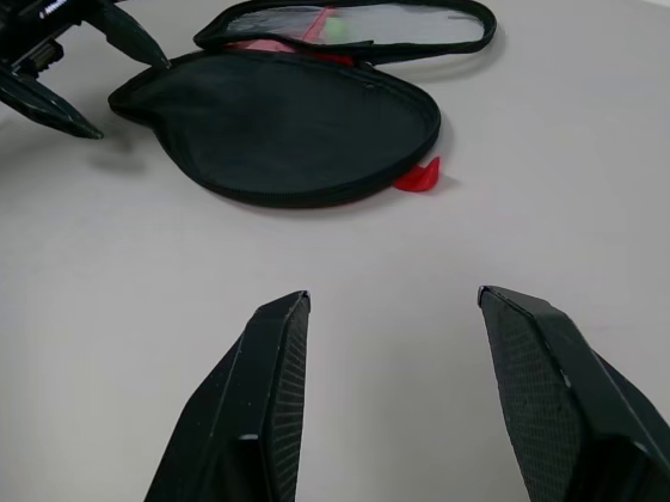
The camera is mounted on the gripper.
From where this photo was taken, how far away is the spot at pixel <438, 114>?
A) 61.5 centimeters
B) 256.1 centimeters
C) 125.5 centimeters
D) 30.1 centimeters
D)

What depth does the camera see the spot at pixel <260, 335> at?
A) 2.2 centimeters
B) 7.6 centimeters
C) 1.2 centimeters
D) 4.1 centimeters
B)

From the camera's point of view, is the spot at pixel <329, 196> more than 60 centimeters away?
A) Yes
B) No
B)

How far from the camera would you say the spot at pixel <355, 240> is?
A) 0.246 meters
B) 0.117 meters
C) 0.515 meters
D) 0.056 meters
A)

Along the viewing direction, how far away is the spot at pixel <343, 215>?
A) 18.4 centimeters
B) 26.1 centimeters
B)

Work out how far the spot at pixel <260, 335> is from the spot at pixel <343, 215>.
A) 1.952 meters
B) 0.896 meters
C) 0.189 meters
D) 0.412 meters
C)

